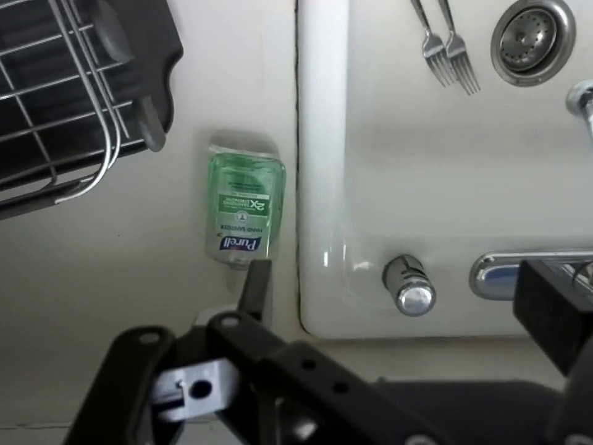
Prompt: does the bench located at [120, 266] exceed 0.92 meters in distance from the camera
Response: No

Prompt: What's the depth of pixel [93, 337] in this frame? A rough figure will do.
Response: 0.51 meters

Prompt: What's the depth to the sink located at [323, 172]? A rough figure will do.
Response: 0.44 meters

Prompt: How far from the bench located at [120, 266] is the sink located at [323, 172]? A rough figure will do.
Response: 0.24 meters

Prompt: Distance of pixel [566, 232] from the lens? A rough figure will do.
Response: 0.48 meters

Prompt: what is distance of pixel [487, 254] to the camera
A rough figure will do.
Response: 0.48 meters

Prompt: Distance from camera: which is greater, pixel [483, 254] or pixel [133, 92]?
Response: Pixel [483, 254]

